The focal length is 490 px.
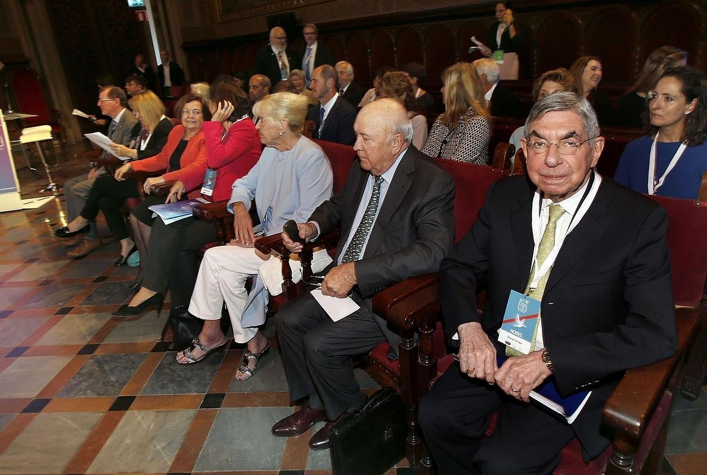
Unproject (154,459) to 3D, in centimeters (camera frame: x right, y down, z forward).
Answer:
(-87, 97, 212)

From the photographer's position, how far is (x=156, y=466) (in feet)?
6.84

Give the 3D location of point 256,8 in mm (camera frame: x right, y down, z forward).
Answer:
(-1865, -4435, 9414)

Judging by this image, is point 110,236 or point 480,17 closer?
point 110,236

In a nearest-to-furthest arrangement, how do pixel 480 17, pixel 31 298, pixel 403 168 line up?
pixel 403 168, pixel 31 298, pixel 480 17

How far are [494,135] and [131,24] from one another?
10306 millimetres

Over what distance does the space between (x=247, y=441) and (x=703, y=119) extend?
2410 mm

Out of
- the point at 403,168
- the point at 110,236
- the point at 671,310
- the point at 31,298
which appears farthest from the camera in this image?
the point at 110,236

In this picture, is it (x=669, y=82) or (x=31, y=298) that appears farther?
(x=31, y=298)

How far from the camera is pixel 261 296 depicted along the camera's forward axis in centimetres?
260

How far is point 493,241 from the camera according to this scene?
63.2 inches

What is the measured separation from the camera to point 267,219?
107 inches

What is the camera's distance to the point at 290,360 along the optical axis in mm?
2121

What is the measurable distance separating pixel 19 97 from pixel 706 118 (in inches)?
429

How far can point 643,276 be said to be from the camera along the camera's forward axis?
51.9 inches

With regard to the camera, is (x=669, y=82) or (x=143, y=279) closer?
(x=669, y=82)

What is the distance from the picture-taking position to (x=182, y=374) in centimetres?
268

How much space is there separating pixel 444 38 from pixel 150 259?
4.90 m

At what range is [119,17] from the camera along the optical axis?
10.6 meters

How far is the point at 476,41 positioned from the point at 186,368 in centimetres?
403

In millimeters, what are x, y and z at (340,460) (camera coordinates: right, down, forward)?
(-46, 796, 1739)

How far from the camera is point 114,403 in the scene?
8.23 feet

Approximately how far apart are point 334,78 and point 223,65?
695 centimetres
